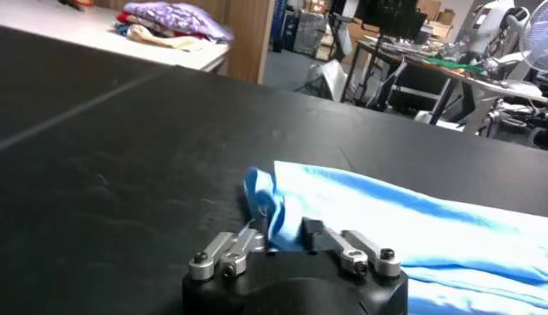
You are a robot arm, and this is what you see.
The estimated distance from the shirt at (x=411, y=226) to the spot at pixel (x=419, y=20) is 401.7 cm.
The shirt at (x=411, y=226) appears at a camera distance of 27.5 cm.
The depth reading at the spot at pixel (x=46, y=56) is 48.7 cm.
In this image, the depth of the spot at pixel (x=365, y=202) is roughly 28.0 cm.
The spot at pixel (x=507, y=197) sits 38.1 cm from the camera.
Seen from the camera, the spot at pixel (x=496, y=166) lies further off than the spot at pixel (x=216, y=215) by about 23.1 cm.
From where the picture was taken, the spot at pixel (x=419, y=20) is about 346.5 cm away.
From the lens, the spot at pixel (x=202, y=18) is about 83.4 cm away.
